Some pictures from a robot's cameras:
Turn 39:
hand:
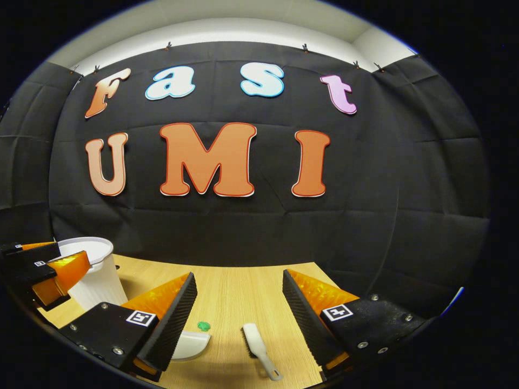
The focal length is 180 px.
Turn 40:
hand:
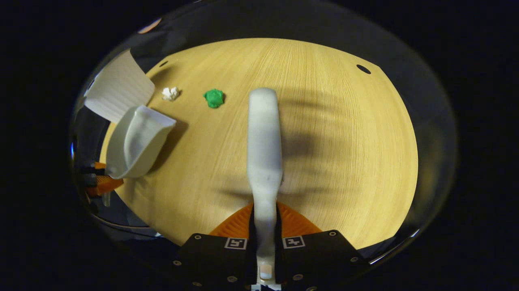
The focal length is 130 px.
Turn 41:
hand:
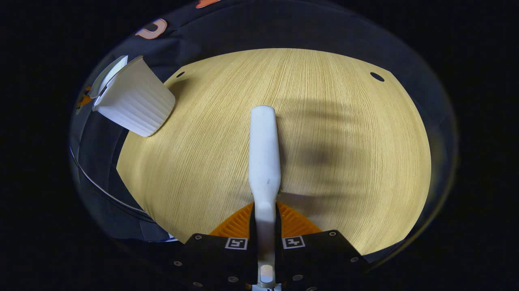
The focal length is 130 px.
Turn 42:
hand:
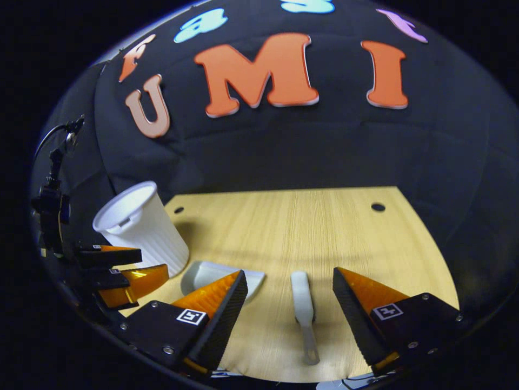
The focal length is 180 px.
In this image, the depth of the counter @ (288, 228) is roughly 479 millimeters.
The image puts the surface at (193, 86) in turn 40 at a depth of 222 millimeters.
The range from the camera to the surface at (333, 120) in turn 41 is 195 millimeters.
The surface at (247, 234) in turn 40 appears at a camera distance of 84 millimeters.
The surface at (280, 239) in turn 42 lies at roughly 449 millimeters from the camera.
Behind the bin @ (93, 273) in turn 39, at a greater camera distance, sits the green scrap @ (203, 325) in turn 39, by 104 millimeters.
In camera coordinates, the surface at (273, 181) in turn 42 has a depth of 598 millimeters.
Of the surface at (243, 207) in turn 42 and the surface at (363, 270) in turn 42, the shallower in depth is the surface at (363, 270) in turn 42.
